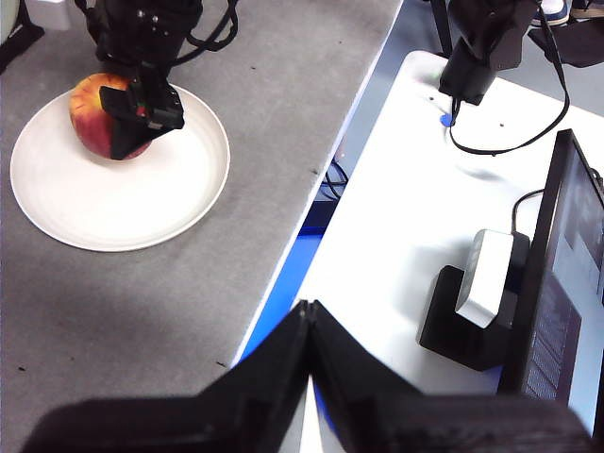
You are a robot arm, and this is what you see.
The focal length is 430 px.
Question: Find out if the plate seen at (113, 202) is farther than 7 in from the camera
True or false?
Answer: true

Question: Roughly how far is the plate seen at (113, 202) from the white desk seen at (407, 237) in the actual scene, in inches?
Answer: 12.1 in

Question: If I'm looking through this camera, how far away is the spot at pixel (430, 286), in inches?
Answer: 17.8 in

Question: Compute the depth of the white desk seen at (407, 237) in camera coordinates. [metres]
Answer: 0.472 m

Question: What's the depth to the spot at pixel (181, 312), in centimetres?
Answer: 39.7 cm

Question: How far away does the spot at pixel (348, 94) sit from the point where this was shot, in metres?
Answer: 0.537 m

